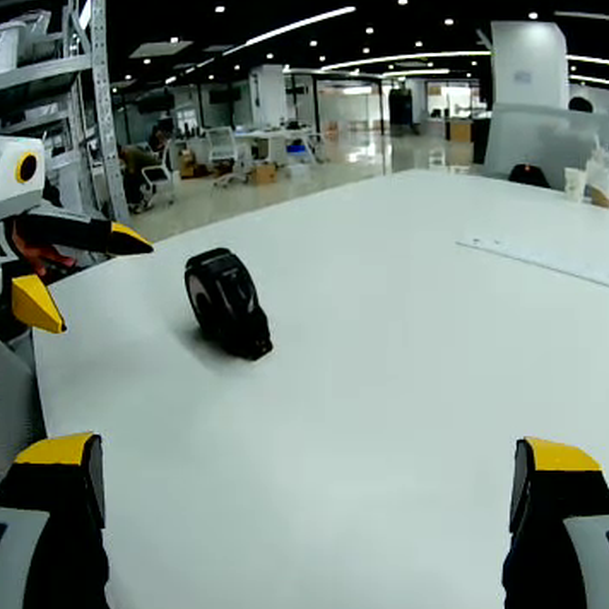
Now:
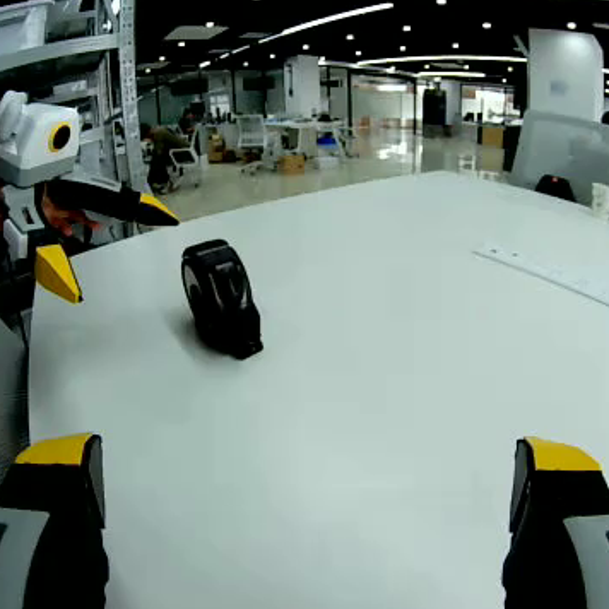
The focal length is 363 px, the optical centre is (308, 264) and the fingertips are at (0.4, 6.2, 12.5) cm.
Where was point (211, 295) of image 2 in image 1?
[220, 301]
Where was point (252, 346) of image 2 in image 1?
[262, 347]
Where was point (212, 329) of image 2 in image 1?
[222, 333]
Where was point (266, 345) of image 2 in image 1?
[275, 345]
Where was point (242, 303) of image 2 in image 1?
[249, 307]
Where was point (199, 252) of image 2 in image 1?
[203, 261]
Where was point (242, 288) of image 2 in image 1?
[249, 292]
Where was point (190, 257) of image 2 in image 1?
[195, 267]
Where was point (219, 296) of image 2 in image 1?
[228, 302]
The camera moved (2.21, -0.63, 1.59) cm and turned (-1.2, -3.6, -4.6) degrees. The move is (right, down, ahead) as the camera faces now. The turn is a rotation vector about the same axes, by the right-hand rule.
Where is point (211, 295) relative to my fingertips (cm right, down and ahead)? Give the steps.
In image 1: (220, 301)
Lens distortion: small
With the camera's turn undone = (220, 301) rotated by (1.2, 3.6, 4.6) degrees = (242, 287)
Disparity in x = 242 − 211 = 31 px
Pixels from centre = 242 − 308 = -66 px
Depth = (focal length × move right − pixels from centre × move ahead) ÷ disparity = (363 × 2.21 − (-66) × 1.59) ÷ 31 = (802.23 − (-104.94)) ÷ 31 = 907.17 ÷ 31 = 29.3 cm
Right of the camera ≈ -8.1 cm
Down from the camera ≈ 2.6 cm
Offset = (right, down, depth) − fingertips = (-8.1, 2.6, 29.3) − (0.4, 6.2, 12.5) = (-8.5, -3.6, 16.8) cm
Is that point where the fingertips would close? no
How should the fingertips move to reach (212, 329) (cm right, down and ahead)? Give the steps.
In image 1: (222, 333)
Lens distortion: small
With the camera's turn undone = (222, 333) rotated by (1.2, 3.6, 4.6) degrees = (241, 318)
Disparity in x = 241 − 212 = 29 px
Pixels from centre = 241 − 308 = -67 px
Depth = (focal length × move right − pixels from centre × move ahead) ÷ disparity = (363 × 2.21 − (-67) × 1.59) ÷ 29 = (802.23 − (-106.53)) ÷ 29 = 908.76 ÷ 29 = 31.3 cm
Right of the camera ≈ -8.6 cm
Down from the camera ≈ 5.8 cm
Offset = (right, down, depth) − fingertips = (-8.6, 5.8, 31.3) − (0.4, 6.2, 12.5) = (-9.0, -0.4, 18.8) cm
Is that point where the fingertips would close? no
